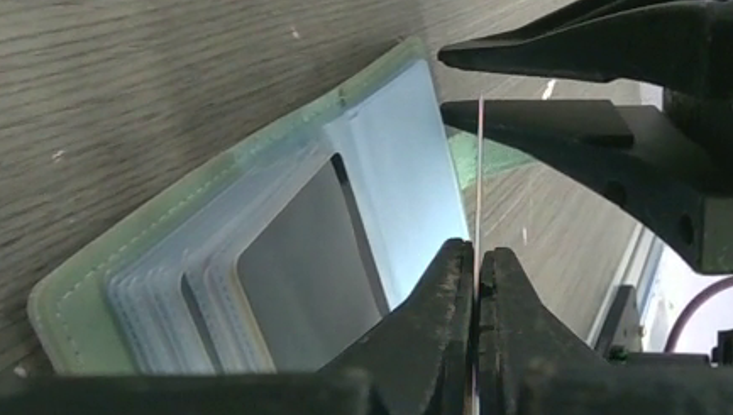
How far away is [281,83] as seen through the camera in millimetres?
189

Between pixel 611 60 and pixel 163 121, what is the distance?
11.4 cm

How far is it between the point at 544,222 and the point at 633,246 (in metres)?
0.236

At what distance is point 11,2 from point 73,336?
0.182ft

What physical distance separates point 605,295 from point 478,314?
40.6cm

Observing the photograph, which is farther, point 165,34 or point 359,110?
point 359,110

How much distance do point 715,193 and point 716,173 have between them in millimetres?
13

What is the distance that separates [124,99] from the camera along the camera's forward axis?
0.148m

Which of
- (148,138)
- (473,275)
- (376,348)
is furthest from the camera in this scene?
(148,138)

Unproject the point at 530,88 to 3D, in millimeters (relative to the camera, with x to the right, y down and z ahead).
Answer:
(84, -60, 362)

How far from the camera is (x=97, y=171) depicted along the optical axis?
14.3 centimetres

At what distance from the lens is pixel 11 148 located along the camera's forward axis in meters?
0.129

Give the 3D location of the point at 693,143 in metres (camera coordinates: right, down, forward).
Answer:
(0.094, -0.018, 0.199)

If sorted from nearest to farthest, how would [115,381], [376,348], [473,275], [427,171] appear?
[115,381], [376,348], [473,275], [427,171]

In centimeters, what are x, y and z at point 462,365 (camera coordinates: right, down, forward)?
(1.2, 1.9, 8.9)

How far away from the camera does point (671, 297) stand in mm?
679

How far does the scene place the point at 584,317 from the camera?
43.4cm

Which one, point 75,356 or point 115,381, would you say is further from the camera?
point 75,356

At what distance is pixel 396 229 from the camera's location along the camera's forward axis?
8.48 inches

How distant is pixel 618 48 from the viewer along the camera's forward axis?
186 millimetres

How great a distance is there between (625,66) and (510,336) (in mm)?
118

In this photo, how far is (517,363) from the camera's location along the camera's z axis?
8.5 centimetres
